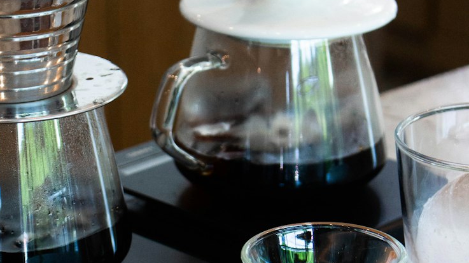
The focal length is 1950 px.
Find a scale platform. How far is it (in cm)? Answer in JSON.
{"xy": [235, 220], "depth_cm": 110.2}
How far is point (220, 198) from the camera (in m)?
1.12
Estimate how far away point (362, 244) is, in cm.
95.2
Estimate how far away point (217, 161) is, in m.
1.09
